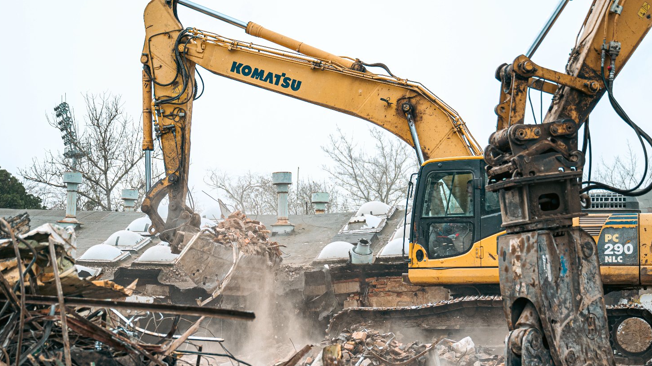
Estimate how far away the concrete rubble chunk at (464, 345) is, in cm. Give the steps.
Opposite edges: (454, 352), (474, 343)
True size ≈ 26.8 cm
Size in pixels = √((474 - 454)² + (352 - 343)²) = 22 px
Focal length ≈ 620 px
Depth = focal length · true size / size in pixels = 620 · 26.8 / 22 = 755.3 cm
